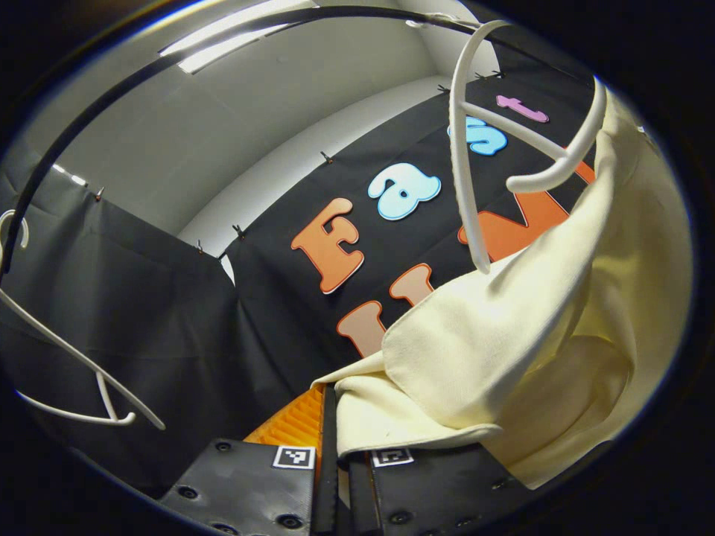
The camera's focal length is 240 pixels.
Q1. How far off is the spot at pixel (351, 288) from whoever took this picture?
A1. 28.6 in

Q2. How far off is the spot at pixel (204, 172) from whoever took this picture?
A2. 50.2 in

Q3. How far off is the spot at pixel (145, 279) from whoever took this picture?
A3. 19.4 in

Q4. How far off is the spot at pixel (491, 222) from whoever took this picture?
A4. 21.6 in

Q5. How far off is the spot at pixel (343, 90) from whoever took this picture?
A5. 52.4 in

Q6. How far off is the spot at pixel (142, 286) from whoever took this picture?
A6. 18.4 in

